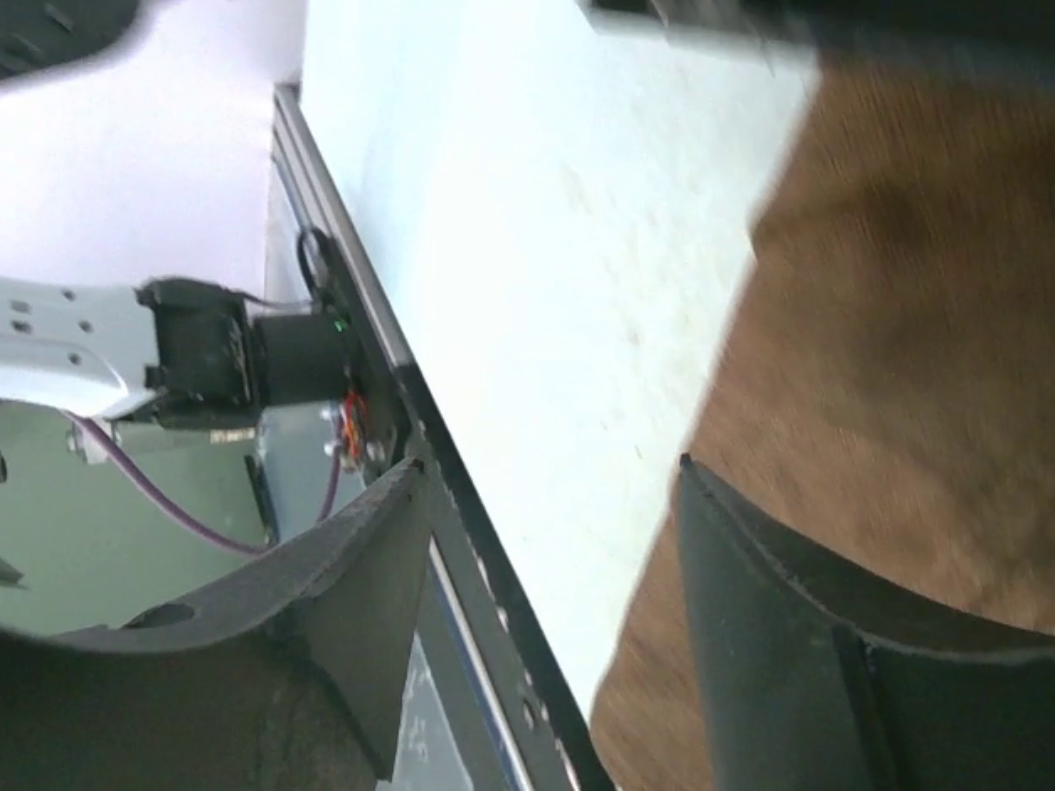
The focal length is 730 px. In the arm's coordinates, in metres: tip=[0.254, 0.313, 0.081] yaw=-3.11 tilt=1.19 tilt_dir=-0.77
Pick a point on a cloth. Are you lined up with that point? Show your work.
Cloth: pixel (981, 413)
Spot straight below the gripper: (769, 435)
Gap right in the picture ≈ 0.051 m
Gap up in the picture ≈ 0.014 m
Picture right, in the arm's axes = (cos(yaw), sin(yaw)) = (cos(-3.11), sin(-3.11)) = (-1.000, -0.032)
Picture up, in the arm's axes = (-sin(yaw), cos(yaw)) = (0.032, -1.000)
Move = gap right × picture right + gap up × picture up = 0.051 × (-1.000, -0.032) + 0.014 × (0.032, -1.000) = (-0.051, -0.016) m
New position = tip + move = (0.254, 0.313) + (-0.051, -0.016) = (0.203, 0.297) m
Distance to move = √((-0.051)² + (-0.016)²) = 0.053 m
Lined up (within 0.02 m)? 0.053 ≥ 0.02, so no
